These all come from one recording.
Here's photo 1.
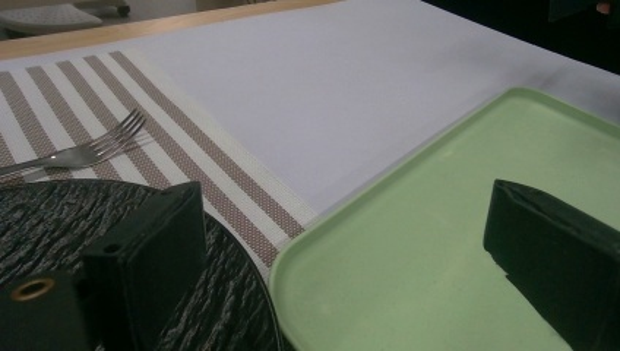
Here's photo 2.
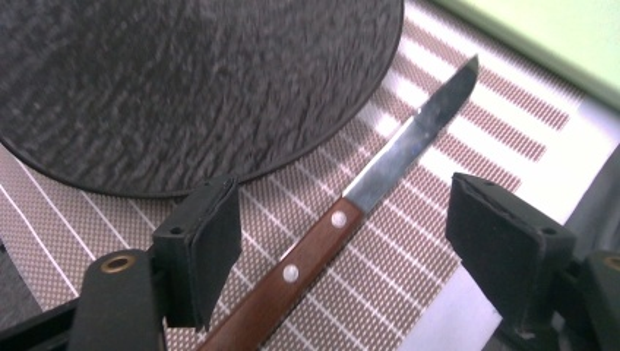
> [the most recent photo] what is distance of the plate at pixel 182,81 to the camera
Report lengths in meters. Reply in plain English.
About 0.15 metres.
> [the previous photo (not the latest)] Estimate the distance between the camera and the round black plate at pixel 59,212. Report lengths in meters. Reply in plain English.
The camera is 0.16 metres from the round black plate at pixel 59,212.
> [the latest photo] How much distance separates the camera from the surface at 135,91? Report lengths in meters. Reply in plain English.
Somewhere near 0.15 metres.
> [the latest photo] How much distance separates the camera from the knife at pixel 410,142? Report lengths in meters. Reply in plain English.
Depth: 0.14 metres.
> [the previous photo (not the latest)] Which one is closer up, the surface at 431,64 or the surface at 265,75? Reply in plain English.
The surface at 265,75 is closer to the camera.
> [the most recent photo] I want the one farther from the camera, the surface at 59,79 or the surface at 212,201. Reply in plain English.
The surface at 59,79 is the more distant one.
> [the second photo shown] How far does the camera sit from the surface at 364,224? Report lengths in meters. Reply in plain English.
About 0.13 metres from the camera.
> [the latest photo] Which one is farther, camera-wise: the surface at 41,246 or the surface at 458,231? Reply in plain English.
The surface at 41,246 is deeper.
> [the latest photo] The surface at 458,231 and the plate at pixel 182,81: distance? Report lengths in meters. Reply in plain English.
Roughly 0.14 metres in a straight line.
